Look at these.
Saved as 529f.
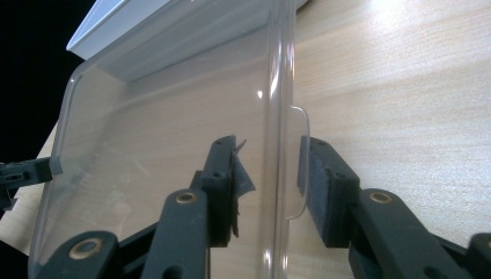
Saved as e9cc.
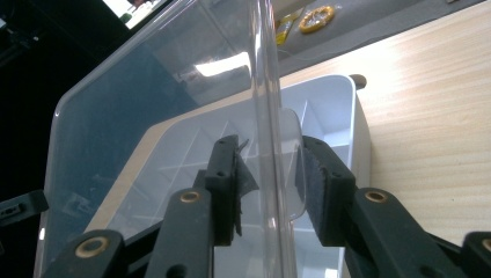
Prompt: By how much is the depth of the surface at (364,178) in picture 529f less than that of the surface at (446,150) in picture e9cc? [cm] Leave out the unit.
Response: 10.8

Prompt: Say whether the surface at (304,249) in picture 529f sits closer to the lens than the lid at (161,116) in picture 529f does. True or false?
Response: True.

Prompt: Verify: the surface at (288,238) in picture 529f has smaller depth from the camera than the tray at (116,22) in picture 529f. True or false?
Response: True.

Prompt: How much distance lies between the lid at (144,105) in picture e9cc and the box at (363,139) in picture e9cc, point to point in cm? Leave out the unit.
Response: 20.6

